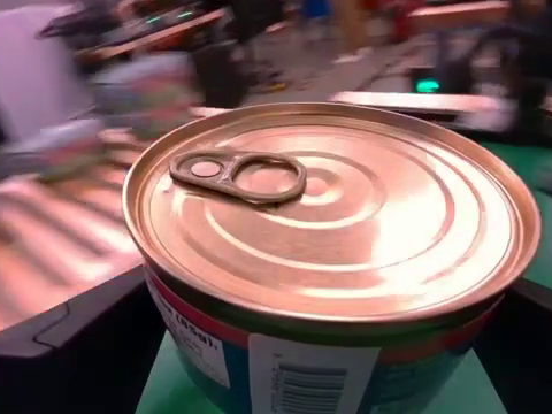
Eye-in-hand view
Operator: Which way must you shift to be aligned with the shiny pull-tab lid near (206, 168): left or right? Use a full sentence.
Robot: For alignment with the shiny pull-tab lid, the direction of travel is left.
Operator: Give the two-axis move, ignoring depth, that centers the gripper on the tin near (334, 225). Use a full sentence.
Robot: To line the gripper up with the tin near (334, 225), it should move 0.1 cm right and 2.4 cm up.
